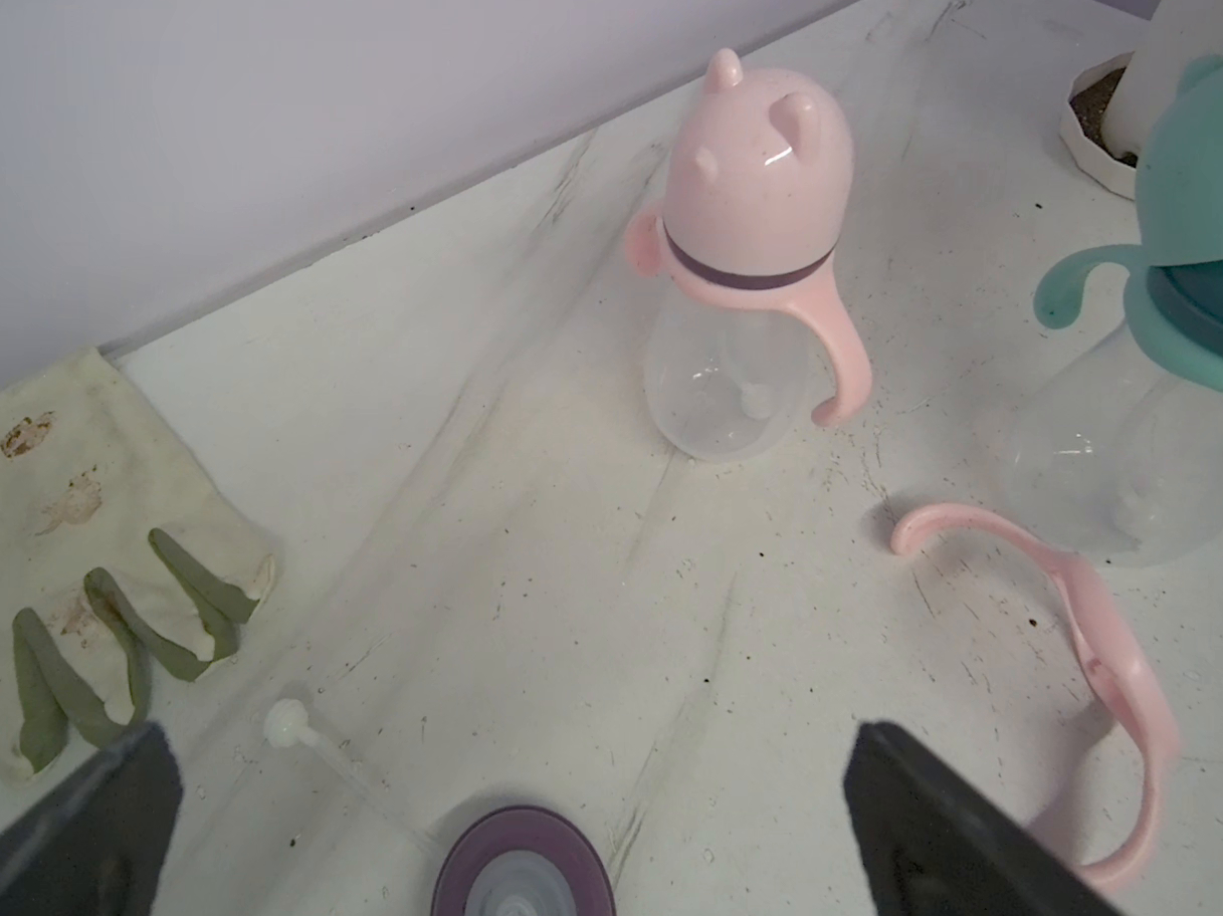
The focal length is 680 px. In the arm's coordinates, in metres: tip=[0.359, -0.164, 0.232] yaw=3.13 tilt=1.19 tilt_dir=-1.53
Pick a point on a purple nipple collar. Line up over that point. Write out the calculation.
Purple nipple collar: pixel (525, 901)
Where the gripper would land: (597, 914)
Gap right in the picture ≈ -0.024 m
Gap up in the picture ≈ 0.003 m
Picture right, in the arm's axes = (cos(yaw), sin(yaw)) = (cos(3.13), sin(3.13)) = (-1.000, 0.012)
Picture up, in the arm's axes = (-sin(yaw), cos(yaw)) = (-0.012, -1.000)
Move = gap right × picture right + gap up × picture up = -0.024 × (-1.000, 0.012) + 0.003 × (-0.012, -1.000) = (0.024, -0.003) m
New position = tip + move = (0.359, -0.164) + (0.024, -0.003) = (0.383, -0.167) m
Distance to move = √(0.024² + (-0.003)²) = 0.024 m
Lined up before the move (within 0.02 m)? 0.024 ≥ 0.02, so no
